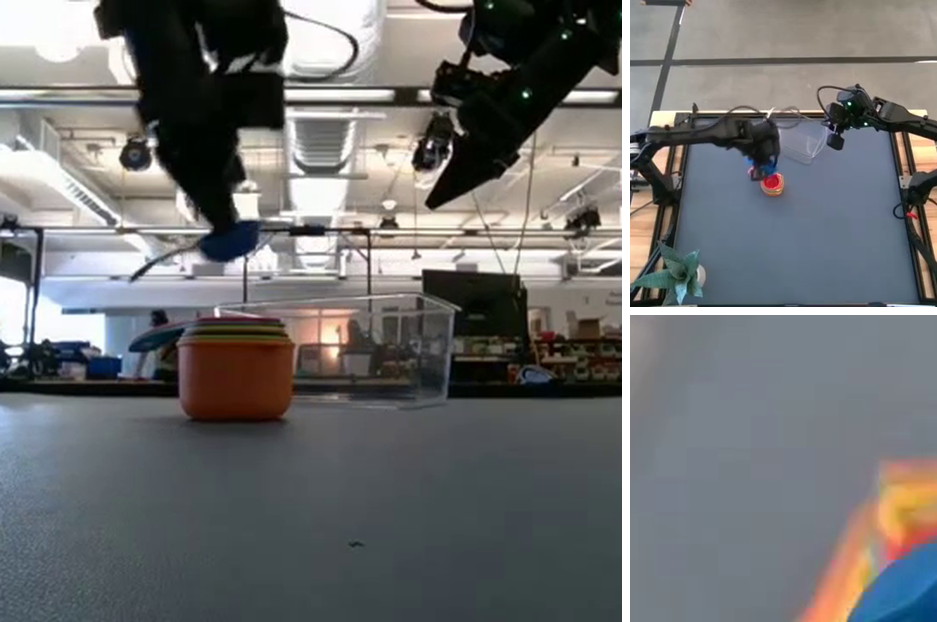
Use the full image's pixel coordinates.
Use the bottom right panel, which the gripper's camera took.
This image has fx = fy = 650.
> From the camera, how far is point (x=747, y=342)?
Approx. 10.6 inches
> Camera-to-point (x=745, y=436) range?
Approx. 10.3 inches
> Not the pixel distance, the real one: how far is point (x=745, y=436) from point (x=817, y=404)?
Approx. 1.2 inches
